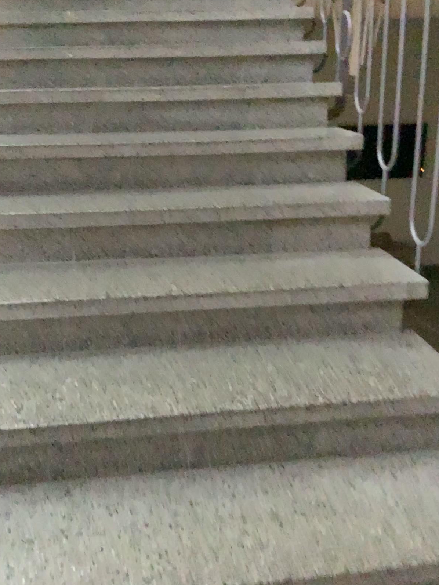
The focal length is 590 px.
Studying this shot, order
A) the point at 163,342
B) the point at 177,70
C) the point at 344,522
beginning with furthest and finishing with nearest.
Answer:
1. the point at 177,70
2. the point at 163,342
3. the point at 344,522

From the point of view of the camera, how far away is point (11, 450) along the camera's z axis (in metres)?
1.27

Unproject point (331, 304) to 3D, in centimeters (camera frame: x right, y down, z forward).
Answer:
(29, 3, 155)

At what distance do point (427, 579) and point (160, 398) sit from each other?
62 centimetres

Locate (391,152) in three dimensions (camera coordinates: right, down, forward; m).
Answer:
(0.54, -0.44, 1.84)

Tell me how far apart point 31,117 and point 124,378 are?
1262 millimetres

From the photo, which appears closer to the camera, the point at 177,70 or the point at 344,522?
the point at 344,522

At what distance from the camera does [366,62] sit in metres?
1.87

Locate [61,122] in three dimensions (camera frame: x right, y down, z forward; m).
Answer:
(-0.60, -0.64, 2.17)

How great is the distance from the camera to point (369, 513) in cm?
120

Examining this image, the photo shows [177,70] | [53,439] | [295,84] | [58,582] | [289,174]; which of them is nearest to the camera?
[58,582]

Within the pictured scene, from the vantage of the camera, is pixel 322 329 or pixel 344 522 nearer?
pixel 344 522

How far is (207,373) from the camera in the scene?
1438 millimetres

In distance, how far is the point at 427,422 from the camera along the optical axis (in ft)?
4.44

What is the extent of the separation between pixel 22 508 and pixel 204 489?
377 mm

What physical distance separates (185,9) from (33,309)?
2006mm

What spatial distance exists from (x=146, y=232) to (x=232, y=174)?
16.5 inches

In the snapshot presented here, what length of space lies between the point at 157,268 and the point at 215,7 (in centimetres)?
179

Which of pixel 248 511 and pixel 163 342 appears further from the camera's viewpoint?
pixel 163 342

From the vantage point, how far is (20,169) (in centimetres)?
195

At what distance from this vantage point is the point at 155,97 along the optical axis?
7.15ft

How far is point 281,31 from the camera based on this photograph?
8.80 ft

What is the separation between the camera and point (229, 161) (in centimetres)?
197
